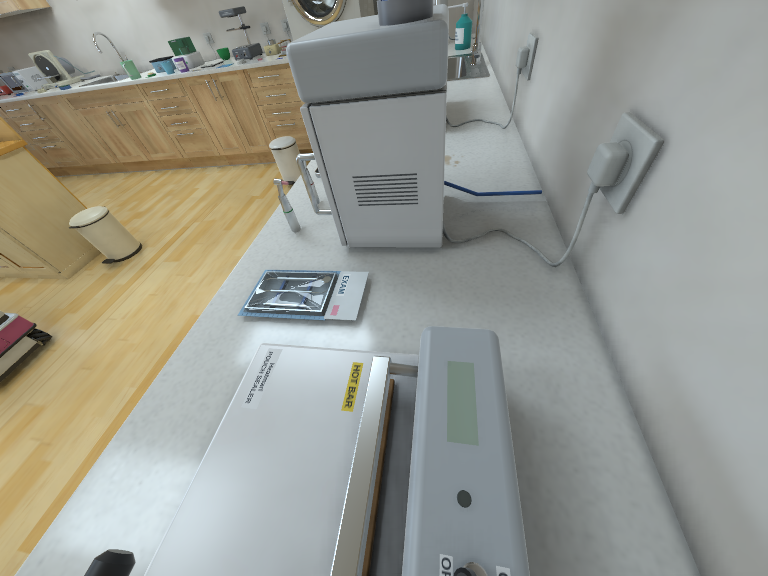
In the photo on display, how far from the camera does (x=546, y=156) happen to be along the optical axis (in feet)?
1.948

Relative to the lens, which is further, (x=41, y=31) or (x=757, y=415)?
(x=41, y=31)

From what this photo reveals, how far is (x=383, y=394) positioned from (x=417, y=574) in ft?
0.410

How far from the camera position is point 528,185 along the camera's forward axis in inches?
24.90

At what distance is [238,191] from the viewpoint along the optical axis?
2.872 m

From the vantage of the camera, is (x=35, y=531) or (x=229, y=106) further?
(x=229, y=106)

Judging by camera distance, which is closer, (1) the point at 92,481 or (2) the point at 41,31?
(1) the point at 92,481

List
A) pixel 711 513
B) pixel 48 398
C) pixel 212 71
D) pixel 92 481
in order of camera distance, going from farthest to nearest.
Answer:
pixel 212 71, pixel 48 398, pixel 92 481, pixel 711 513

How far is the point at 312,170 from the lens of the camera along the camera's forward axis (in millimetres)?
831

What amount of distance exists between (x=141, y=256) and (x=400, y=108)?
9.123 ft

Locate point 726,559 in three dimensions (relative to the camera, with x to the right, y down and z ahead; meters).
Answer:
(0.250, 0.198, 0.206)

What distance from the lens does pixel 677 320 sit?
255 mm

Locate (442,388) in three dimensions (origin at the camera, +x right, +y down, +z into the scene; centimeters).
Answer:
(5.2, 9.0, 25.2)

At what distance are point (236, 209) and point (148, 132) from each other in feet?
5.538

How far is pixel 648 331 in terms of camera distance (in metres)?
0.290

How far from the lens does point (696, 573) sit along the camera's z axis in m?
0.227

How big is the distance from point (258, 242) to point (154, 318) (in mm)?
1699

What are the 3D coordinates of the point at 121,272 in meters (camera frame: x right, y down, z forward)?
(-2.030, -0.120, 2.182)

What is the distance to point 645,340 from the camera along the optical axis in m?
0.293

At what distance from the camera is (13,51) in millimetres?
3266

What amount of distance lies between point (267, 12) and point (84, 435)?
3.577 m

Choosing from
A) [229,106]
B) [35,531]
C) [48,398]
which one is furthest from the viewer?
[229,106]

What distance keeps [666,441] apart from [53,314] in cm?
305.6
